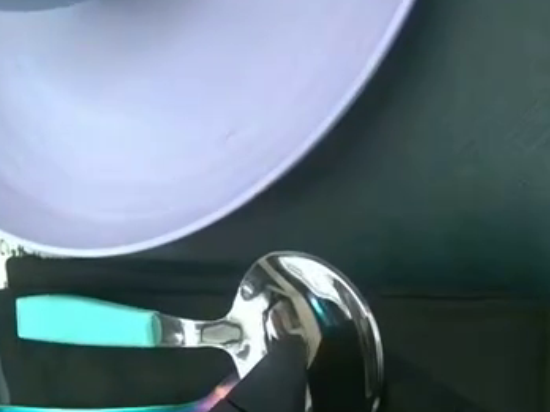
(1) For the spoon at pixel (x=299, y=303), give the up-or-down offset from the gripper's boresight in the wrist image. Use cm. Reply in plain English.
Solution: 1.0cm up in the wrist view.
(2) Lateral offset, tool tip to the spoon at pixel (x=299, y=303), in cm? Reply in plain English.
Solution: Should be 0.6cm left.
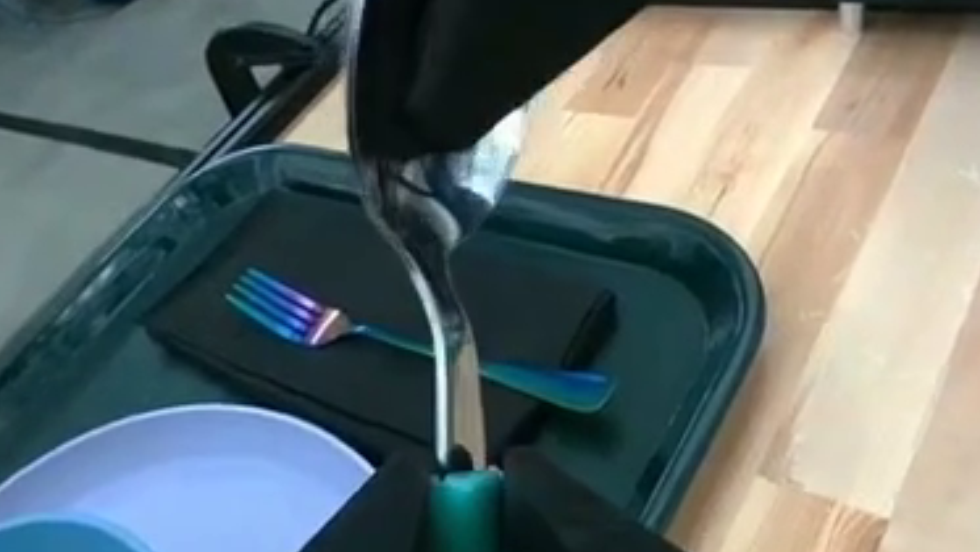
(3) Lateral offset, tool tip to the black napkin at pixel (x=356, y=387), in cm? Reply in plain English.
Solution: Should be 2.8cm left.
